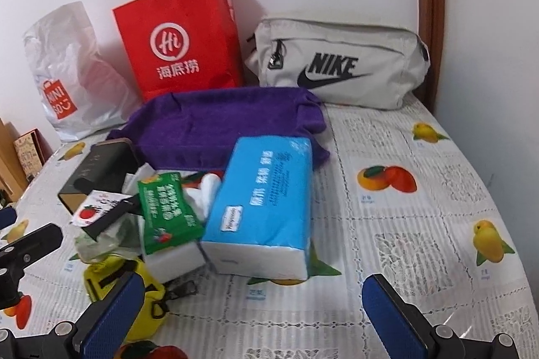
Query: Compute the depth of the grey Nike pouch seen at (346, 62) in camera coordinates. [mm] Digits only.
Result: 398
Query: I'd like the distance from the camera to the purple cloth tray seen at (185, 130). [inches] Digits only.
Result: 17.4
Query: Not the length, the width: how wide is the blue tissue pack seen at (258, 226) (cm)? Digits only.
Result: 8.7
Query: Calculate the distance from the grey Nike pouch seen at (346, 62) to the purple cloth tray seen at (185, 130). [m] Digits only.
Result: 0.320
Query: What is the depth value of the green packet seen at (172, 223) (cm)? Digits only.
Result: 22.7
